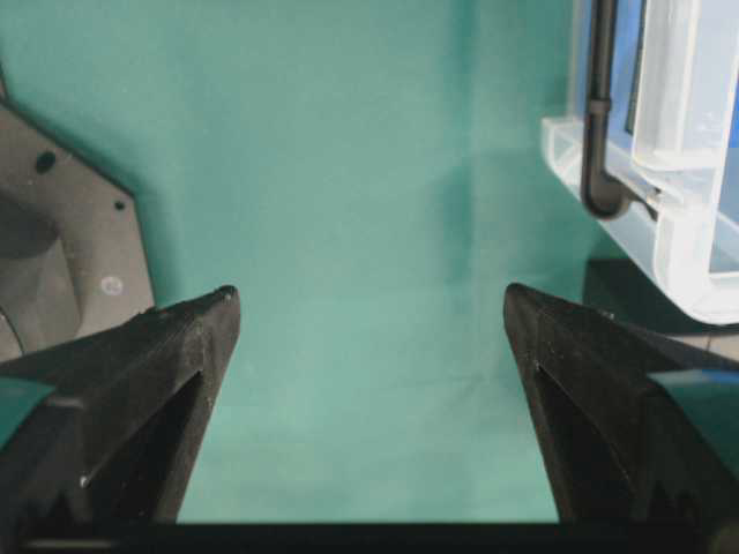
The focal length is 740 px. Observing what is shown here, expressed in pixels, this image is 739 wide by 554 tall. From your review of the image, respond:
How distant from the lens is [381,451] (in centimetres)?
47.5

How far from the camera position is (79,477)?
9.2 cm

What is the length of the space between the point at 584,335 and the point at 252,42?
0.277m

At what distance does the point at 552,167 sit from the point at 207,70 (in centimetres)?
18.4

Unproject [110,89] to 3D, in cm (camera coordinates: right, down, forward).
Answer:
(-12.1, -8.9, 36.0)

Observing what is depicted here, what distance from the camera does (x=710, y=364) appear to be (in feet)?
0.362

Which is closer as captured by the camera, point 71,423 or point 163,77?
point 71,423

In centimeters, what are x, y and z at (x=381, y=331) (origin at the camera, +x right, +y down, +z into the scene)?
(1.4, 3.6, 43.4)

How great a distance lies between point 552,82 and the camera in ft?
1.244

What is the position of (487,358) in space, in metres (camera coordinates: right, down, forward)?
(0.080, 0.053, 0.450)

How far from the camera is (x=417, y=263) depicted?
1.366ft

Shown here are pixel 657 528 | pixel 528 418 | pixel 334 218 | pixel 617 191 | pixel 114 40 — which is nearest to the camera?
pixel 657 528

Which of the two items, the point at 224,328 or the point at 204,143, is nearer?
the point at 224,328

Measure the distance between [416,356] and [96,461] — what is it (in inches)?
13.99

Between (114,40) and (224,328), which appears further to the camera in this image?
(114,40)

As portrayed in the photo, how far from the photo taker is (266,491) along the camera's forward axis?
0.482 metres

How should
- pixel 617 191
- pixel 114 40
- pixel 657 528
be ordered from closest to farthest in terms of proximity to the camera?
1. pixel 657 528
2. pixel 617 191
3. pixel 114 40

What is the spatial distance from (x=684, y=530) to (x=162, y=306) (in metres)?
0.360

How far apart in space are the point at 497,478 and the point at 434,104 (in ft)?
0.848

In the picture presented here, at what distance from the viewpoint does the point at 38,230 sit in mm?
379

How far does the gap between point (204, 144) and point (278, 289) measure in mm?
91

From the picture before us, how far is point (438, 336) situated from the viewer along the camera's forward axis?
43.9cm

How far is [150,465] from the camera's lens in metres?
0.130
